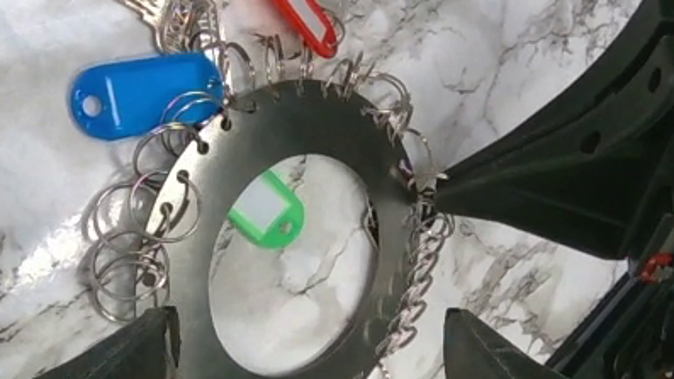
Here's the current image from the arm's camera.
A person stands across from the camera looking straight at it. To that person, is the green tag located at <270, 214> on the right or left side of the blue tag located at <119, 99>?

left

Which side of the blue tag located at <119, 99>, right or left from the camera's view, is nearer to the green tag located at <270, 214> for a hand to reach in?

right

